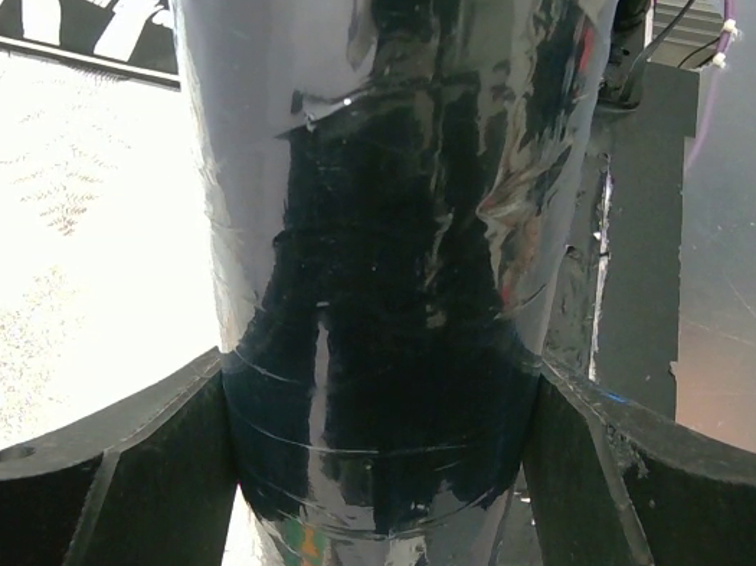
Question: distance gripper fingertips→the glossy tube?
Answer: approx 3.6 inches

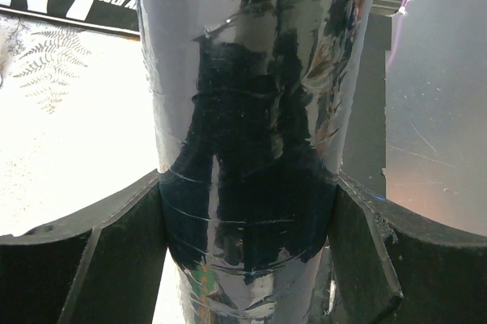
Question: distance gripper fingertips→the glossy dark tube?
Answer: approx 3.6 inches

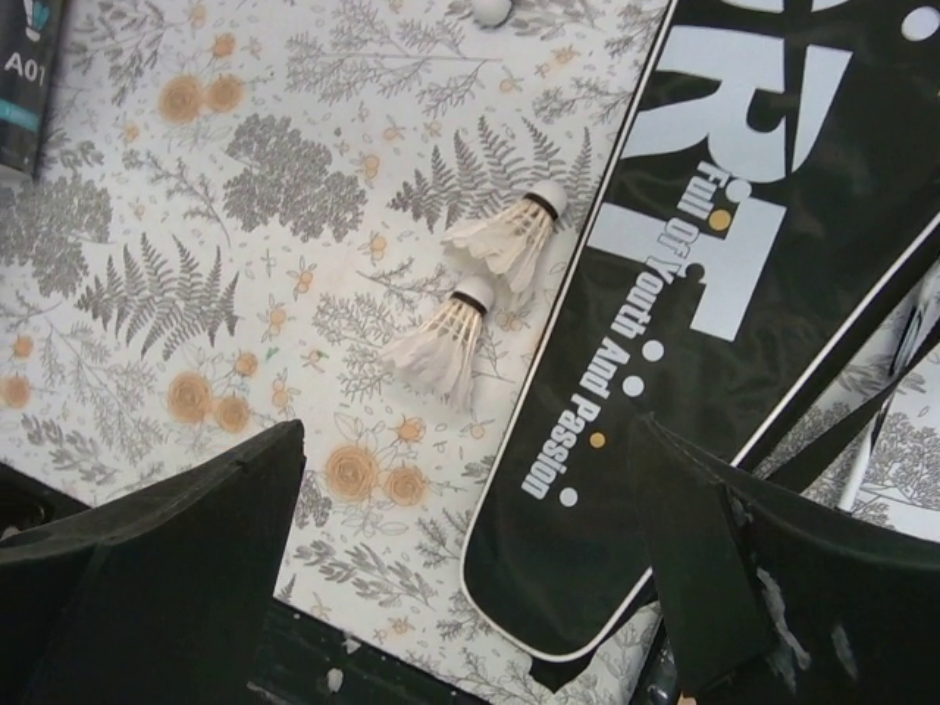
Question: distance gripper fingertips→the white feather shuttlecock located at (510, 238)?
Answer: approx 8.4 inches

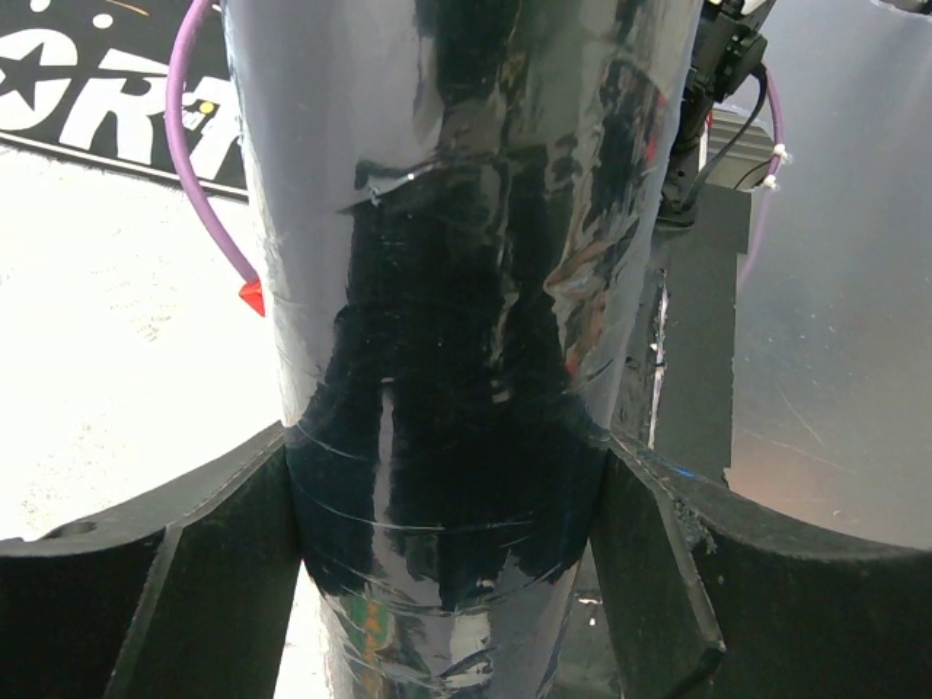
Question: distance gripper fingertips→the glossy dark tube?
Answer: approx 3.6 inches

